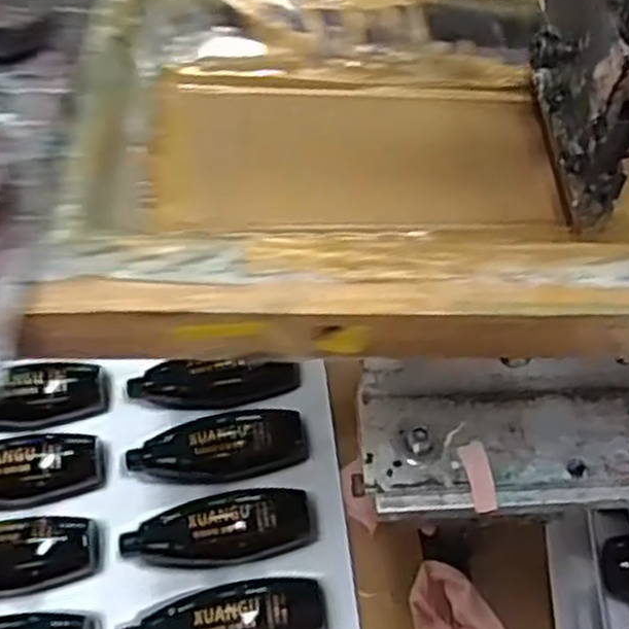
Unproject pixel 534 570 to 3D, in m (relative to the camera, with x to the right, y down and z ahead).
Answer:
(0.122, 0.142, 0.447)

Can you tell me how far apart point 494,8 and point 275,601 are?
0.996 ft

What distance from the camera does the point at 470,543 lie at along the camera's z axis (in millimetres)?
484

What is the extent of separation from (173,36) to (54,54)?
0.153 ft

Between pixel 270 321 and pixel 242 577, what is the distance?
28.9 cm

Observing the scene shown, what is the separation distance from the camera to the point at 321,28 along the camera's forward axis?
0.956 ft

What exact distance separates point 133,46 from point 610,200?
0.163 m

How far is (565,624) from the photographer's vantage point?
44.0 cm

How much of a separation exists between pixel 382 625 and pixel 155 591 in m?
0.125

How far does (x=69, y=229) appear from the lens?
0.221 m

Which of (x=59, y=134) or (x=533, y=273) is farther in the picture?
(x=59, y=134)

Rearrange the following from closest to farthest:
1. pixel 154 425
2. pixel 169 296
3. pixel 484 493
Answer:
pixel 169 296 → pixel 484 493 → pixel 154 425

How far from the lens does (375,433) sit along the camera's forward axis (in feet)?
0.923

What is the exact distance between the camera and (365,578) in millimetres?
472

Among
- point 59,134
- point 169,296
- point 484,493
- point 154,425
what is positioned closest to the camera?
point 169,296

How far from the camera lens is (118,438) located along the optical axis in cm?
51.1

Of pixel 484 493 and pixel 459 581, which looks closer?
pixel 484 493

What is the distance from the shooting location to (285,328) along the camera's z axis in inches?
8.22

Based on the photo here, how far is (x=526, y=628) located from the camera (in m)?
0.443

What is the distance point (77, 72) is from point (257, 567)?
0.981ft

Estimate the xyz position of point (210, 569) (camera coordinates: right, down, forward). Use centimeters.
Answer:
(-5.6, 14.0, 46.1)

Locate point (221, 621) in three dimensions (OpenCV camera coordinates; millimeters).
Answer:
(-46, 156, 426)

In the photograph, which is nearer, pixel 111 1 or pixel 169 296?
pixel 169 296
